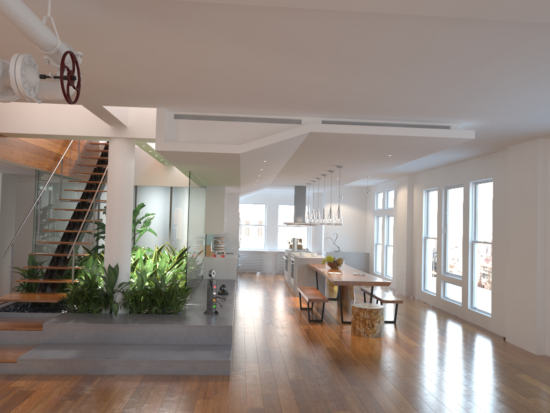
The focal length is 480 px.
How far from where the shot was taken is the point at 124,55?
3.37m

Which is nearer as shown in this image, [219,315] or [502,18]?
[502,18]

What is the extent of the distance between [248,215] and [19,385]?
1085 cm

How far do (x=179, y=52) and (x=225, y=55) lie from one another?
32 cm

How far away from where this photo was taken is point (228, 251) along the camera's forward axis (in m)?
11.8

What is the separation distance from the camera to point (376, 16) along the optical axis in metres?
2.64

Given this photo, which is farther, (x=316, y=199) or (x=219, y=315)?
(x=316, y=199)

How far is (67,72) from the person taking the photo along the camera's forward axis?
2.38 metres

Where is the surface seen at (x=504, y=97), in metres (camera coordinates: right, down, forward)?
(2.02, -0.96, 4.19)

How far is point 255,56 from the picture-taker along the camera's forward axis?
3.32 m

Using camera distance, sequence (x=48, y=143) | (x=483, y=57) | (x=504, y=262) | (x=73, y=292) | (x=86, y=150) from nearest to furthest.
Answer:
(x=483, y=57) < (x=73, y=292) < (x=504, y=262) < (x=48, y=143) < (x=86, y=150)

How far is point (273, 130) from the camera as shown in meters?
5.15

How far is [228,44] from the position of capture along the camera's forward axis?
312cm

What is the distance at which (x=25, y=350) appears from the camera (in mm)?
5027

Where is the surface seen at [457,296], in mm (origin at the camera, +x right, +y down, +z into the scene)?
(3280, 1604, 8542)

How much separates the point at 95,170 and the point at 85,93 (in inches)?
181

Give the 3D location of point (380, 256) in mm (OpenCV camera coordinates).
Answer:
(2949, 1388, 13310)

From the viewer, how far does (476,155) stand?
24.9ft

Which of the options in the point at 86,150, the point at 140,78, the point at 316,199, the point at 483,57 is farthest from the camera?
the point at 316,199

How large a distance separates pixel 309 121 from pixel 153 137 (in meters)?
2.09

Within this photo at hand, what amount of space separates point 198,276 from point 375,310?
3.59m

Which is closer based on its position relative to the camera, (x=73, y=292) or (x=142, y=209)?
(x=73, y=292)

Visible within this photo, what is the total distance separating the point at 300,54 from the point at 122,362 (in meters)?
3.43
